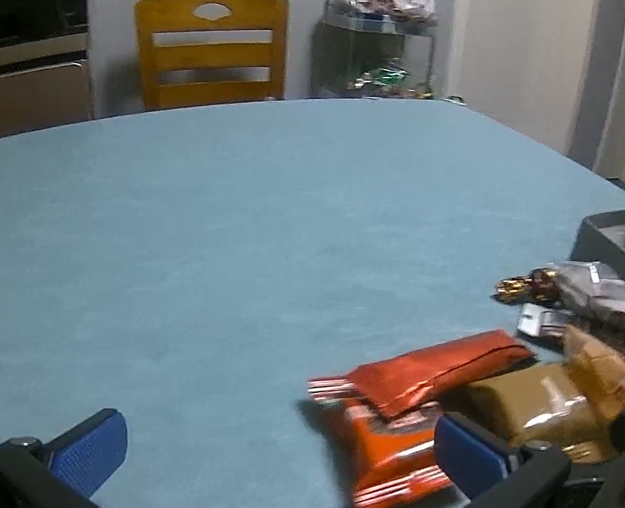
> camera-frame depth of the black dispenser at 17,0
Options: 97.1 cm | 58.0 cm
97.1 cm
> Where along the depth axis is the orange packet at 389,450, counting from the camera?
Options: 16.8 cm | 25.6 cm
16.8 cm
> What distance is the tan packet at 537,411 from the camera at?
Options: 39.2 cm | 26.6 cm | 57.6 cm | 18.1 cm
18.1 cm
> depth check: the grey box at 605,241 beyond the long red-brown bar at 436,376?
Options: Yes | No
Yes
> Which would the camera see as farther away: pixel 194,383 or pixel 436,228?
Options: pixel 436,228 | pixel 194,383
pixel 436,228
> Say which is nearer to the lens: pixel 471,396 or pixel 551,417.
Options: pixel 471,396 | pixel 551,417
pixel 551,417
